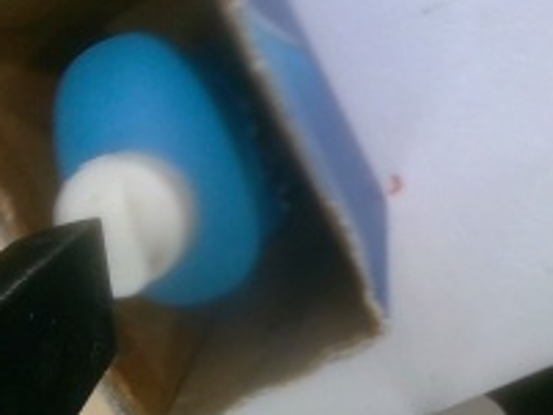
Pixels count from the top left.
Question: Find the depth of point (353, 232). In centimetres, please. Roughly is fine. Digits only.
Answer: 18

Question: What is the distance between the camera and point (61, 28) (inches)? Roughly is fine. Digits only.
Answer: 11

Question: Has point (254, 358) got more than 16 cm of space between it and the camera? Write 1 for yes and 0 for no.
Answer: 1

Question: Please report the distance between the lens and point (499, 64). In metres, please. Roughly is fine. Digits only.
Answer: 0.31

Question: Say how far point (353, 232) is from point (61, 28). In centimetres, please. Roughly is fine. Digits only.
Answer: 17

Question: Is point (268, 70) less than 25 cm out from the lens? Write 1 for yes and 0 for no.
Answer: 1

